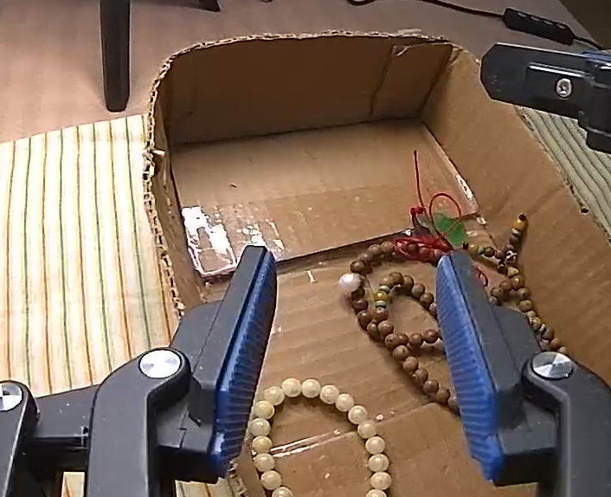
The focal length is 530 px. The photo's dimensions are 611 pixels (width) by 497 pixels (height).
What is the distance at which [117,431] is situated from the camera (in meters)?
0.071

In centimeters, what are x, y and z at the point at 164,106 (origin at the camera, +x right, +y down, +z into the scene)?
(-6.7, -6.4, 23.7)

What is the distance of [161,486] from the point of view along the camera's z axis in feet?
0.215

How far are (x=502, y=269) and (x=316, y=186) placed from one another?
105 mm

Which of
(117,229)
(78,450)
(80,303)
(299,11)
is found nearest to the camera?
(78,450)

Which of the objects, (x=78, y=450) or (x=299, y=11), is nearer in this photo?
(x=78, y=450)

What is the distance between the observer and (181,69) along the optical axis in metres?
0.230

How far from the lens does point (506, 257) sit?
0.259 meters

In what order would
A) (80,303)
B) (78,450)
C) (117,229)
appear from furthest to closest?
1. (117,229)
2. (80,303)
3. (78,450)

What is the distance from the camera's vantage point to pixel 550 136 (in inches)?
12.98

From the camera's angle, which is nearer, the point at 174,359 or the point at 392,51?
the point at 174,359

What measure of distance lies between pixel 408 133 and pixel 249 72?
0.106 meters

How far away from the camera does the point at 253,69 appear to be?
247mm

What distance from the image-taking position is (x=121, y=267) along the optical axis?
0.238 metres

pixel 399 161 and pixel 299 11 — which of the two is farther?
pixel 299 11

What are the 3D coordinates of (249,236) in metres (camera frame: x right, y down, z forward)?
(-0.026, -0.005, 0.249)

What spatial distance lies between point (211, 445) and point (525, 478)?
0.154 feet

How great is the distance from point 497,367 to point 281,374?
148 mm

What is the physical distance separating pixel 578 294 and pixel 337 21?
26.3cm

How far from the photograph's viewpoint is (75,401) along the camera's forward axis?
0.082 m

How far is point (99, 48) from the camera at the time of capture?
1.040ft

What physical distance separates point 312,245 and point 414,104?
0.115 meters

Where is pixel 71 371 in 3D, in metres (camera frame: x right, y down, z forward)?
(-0.099, 0.056, 0.209)
